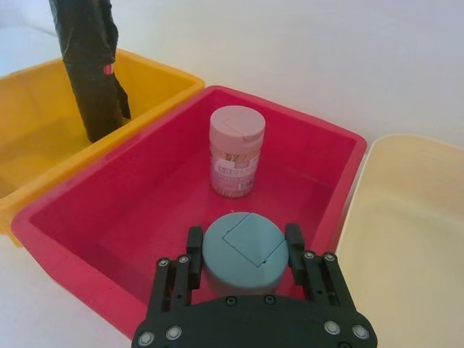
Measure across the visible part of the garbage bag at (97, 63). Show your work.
Real span: about 4.6 cm
Edges: (67, 71), (115, 60)
Span in the image = sqrt((115 - 67)^2 + (71 - 60)^2) = 49 px
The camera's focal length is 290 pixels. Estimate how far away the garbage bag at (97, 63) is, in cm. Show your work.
Distance from the camera = focal length * real span / span in the image = 290 * 4.6 / 49 = 27.2 cm
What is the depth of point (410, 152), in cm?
27.8
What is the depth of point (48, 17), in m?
0.550
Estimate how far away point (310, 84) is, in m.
0.369
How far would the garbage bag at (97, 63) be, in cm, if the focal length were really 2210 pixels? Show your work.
Distance from the camera = focal length * real span / span in the image = 2210 * 4.6 / 49 = 207.5 cm
